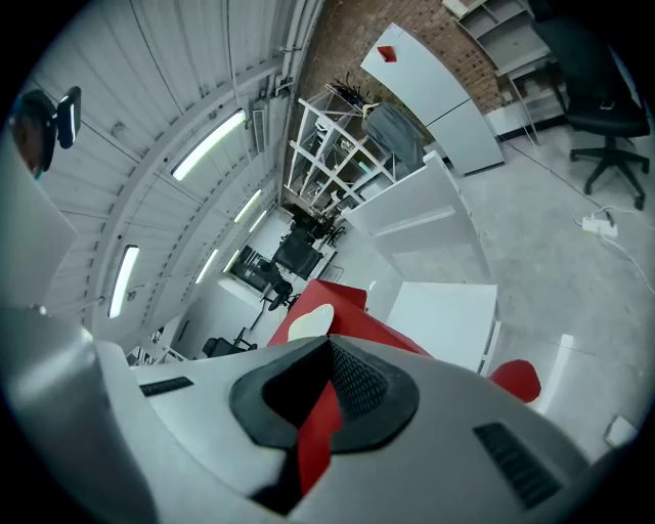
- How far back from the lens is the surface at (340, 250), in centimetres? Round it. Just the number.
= 306
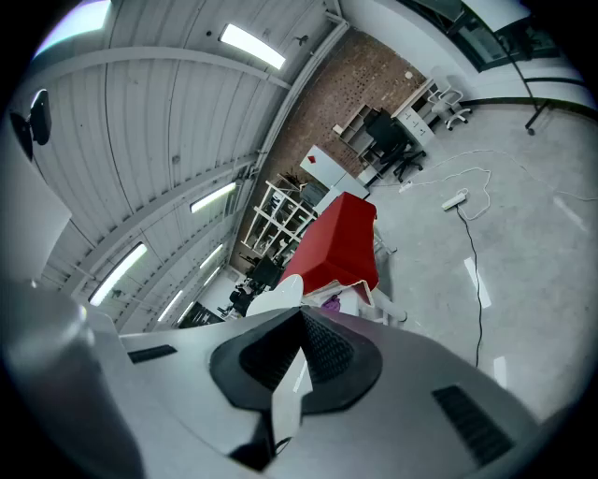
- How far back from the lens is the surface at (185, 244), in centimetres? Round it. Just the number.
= 289
